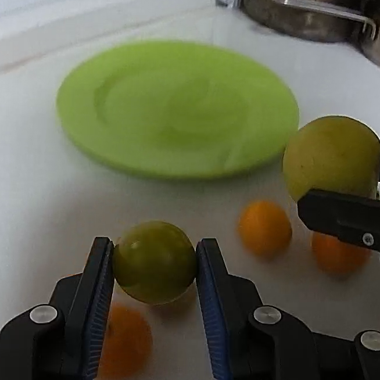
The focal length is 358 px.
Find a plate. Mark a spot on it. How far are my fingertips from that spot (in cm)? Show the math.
Where the fingertips would meet: at (154, 250), depth: about 13.1 cm
Plate: at (101, 118), depth: about 30.2 cm
Forward = object depth - fingertip depth = 30.2 - 13.1 = 17.1 cm
Right of the fingertips: about -4.5 cm
Down from the fingertips: about -6.8 cm
Distance = sqrt(forward^2 + right^2 + down^2) = sqrt(17.1^2 + (-4.5)^2 + (-6.8)^2) = 18.9 cm
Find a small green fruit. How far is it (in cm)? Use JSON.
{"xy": [153, 270], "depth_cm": 11.2}
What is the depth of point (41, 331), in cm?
7.0
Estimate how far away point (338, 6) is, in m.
0.426
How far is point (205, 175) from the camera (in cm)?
24.4
